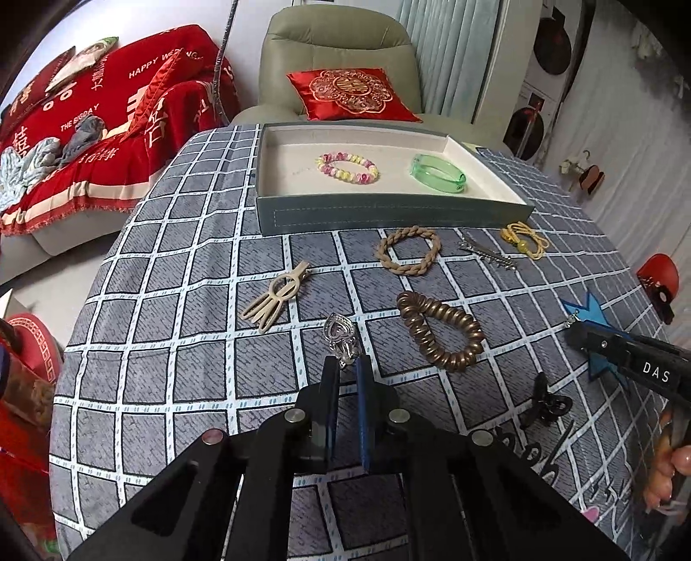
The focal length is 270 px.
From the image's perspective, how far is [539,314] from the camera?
18.1 centimetres

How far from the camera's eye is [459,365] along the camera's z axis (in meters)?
0.14

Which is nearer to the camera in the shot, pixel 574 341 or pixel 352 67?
pixel 574 341

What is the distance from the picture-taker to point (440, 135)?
1.166ft

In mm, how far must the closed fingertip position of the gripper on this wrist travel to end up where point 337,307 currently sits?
43

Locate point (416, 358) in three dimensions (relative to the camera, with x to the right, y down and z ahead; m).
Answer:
(0.039, 0.037, 0.148)

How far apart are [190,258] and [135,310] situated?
5.9 centimetres

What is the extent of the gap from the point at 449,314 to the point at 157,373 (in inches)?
7.07

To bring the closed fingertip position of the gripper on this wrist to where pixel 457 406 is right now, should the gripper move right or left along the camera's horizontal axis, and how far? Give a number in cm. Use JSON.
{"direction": "right", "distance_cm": 6.1}

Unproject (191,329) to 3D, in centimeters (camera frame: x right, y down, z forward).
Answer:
(-9.6, 2.1, 14.2)

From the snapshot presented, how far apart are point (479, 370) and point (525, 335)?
0.06m

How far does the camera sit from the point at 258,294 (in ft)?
0.54

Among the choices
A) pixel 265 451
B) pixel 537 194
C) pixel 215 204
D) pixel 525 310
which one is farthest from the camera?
pixel 537 194

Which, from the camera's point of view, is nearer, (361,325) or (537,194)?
(361,325)

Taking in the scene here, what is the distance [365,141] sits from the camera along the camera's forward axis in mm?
344

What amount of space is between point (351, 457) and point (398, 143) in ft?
1.32

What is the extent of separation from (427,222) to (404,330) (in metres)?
0.12

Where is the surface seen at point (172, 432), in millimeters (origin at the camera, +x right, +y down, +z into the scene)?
(-92, 72, 104)

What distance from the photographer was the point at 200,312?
14.9cm

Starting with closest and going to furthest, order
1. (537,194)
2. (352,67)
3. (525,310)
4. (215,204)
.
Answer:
(525,310)
(215,204)
(537,194)
(352,67)

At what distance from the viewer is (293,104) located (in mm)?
866

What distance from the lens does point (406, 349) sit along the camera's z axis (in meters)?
0.15

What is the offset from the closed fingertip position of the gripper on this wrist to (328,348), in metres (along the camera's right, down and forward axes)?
(-0.011, -0.005, 0.015)

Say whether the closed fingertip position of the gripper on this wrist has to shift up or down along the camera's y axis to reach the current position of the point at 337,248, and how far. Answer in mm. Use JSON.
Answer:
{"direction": "up", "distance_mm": 70}

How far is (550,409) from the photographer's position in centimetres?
11.4

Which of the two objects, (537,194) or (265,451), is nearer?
(265,451)

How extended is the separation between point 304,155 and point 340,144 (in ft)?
0.24
